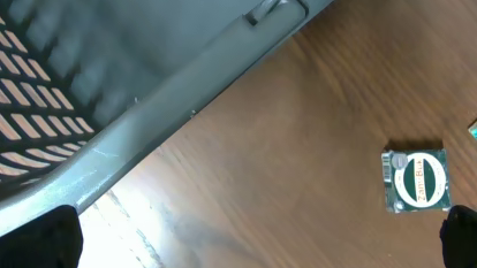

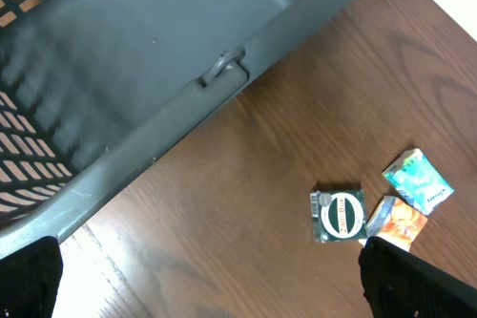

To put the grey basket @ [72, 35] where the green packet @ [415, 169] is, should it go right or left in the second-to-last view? Right.
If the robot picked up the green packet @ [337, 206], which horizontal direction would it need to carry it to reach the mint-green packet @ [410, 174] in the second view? Right.
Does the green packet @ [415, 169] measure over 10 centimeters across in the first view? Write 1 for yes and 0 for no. 0
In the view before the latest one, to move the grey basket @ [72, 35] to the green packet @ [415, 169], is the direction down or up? Down.
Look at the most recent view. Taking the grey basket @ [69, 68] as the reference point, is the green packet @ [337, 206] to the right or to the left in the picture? Right.
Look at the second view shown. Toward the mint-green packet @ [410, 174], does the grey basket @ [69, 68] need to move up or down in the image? Down.
